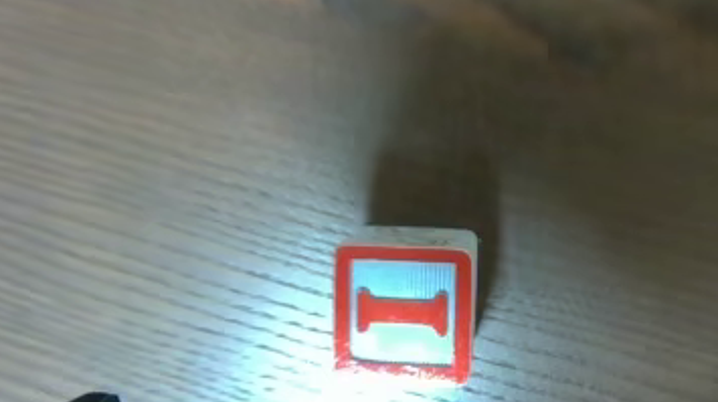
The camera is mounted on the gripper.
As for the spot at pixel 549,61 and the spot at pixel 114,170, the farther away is the spot at pixel 114,170.
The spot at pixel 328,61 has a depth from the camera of 168 mm.
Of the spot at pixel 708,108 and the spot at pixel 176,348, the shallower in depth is the spot at pixel 708,108.
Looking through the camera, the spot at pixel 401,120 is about 166 mm away.
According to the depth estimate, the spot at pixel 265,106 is 173 mm from the camera.
